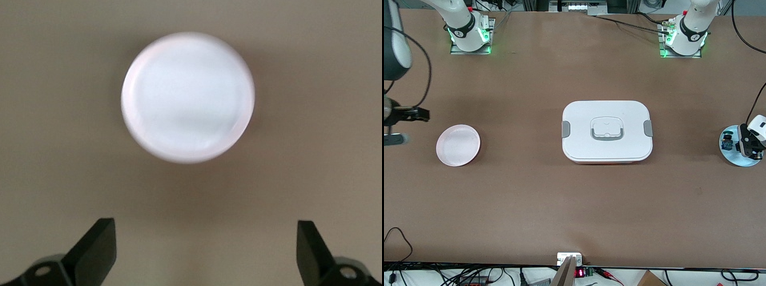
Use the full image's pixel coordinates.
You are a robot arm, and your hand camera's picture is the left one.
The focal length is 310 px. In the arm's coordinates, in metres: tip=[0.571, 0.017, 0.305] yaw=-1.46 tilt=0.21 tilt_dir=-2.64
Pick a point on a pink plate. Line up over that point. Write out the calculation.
Pink plate: pixel (187, 97)
Spot straight below the gripper: (202, 92)
Offset right in the image ≈ -0.022 m
Offset up in the image ≈ -0.008 m
Image right, in the arm's axes = (cos(yaw), sin(yaw)) = (cos(-1.46), sin(-1.46)) = (0.111, -0.994)
Image up, in the arm's axes = (-sin(yaw), cos(yaw)) = (0.994, 0.111)
Move = offset right × image right + offset up × image up = -0.022 × (0.111, -0.994) + (-0.008) × (0.994, 0.111) = (-0.010, 0.021) m
New position = tip + move = (0.571, 0.017) + (-0.010, 0.021) = (0.561, 0.038) m
Distance to move = √((-0.010)² + 0.021²) = 0.023 m
Already lined up (within 0.02 m)? 0.023 ≥ 0.02, so no
